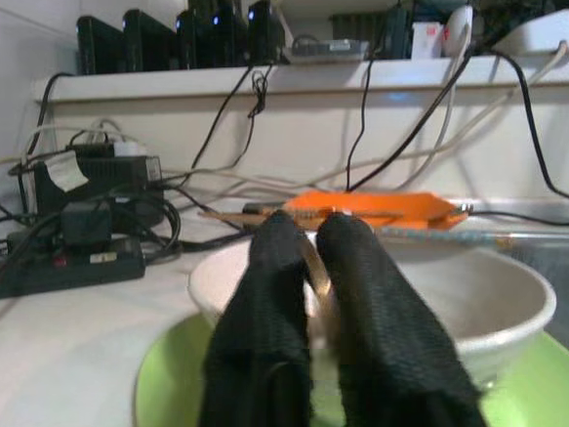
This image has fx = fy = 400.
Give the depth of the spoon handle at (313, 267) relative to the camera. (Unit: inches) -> 3.4 inches
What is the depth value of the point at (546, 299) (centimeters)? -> 16.0 centimeters
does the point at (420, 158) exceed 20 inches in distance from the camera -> yes
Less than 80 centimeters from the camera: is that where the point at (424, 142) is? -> yes
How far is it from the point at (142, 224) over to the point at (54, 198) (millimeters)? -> 148 millimeters
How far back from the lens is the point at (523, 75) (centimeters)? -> 48.8 centimeters
